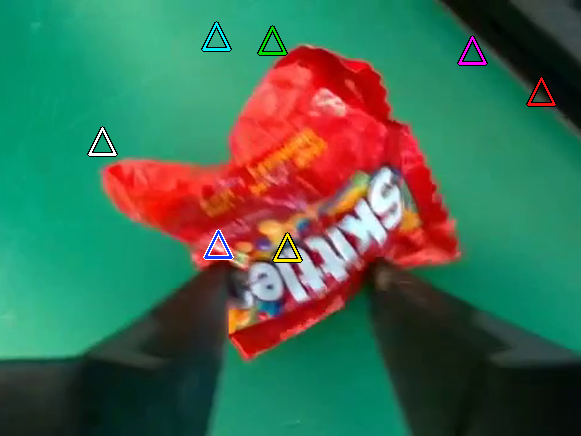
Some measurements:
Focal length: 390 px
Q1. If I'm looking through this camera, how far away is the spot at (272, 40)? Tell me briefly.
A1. Around 115 mm.

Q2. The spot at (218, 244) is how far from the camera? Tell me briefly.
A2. About 95 mm from the camera.

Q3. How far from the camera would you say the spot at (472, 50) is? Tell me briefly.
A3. I'd say 109 mm.

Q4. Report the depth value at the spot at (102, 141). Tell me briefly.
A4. Maybe 121 mm.

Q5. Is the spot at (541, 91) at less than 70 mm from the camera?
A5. no

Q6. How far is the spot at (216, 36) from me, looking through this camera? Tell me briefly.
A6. I'd say 117 mm.

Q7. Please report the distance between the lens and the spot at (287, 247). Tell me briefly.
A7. 95 mm.

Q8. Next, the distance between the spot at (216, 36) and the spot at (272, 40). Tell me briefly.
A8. That's roughly 18 mm.

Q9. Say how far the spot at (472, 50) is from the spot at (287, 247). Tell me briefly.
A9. About 73 mm apart.

